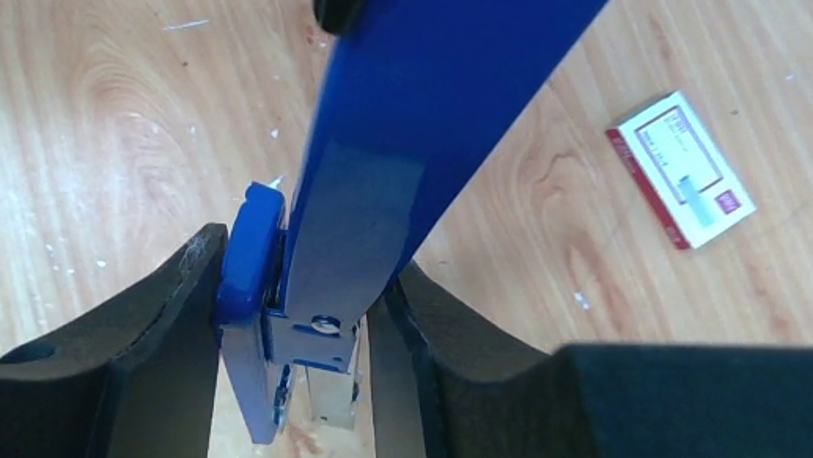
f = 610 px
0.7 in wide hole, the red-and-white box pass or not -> Nope.
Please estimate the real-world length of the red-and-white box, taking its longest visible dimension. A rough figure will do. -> 3 in.
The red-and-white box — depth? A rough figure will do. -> 12 in.
